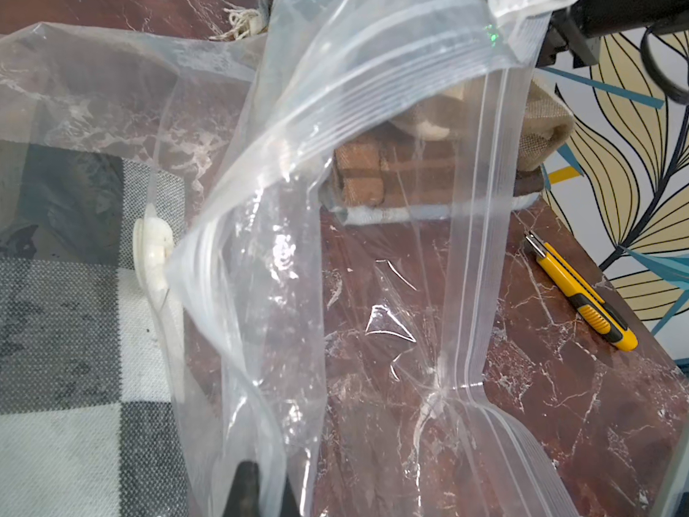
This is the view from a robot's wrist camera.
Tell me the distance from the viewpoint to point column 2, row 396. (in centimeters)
18.0 cm.
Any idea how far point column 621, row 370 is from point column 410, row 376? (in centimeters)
My estimate is 30.1 cm.
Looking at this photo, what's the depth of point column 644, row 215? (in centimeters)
62.8 cm.
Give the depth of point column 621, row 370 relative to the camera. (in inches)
That's 20.7 in.
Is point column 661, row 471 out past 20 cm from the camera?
yep
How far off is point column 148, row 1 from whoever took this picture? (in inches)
Approximately 15.2 in.
